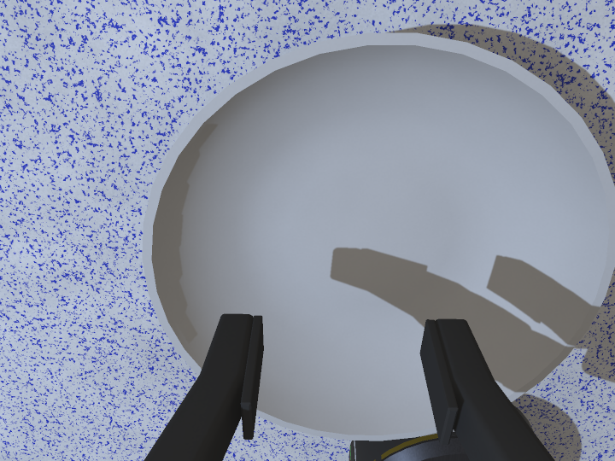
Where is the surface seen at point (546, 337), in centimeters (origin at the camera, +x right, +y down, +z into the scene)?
(8.4, 3.8, 18.6)

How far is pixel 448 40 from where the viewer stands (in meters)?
0.135

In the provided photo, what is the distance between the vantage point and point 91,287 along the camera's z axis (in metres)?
0.211

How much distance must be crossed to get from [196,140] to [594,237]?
0.125 metres

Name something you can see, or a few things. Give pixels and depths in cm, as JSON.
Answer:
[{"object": "bowl", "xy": [381, 226], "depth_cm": 19.1}]

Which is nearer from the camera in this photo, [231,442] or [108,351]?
[108,351]

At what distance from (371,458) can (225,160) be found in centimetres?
13.4

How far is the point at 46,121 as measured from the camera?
18.0 centimetres

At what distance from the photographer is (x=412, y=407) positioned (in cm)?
20.6

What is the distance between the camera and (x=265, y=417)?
19.9cm

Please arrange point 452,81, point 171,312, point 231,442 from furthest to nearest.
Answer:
point 231,442, point 171,312, point 452,81

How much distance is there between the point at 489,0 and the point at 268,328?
0.136 metres

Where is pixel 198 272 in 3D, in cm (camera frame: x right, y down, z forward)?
(-3.8, 1.5, 18.7)

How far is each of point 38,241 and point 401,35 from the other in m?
0.153

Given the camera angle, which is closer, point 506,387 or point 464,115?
point 464,115

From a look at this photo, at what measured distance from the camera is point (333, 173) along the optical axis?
18.2 cm

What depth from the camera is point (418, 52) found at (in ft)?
0.461

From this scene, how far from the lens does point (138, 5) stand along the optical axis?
0.532 ft
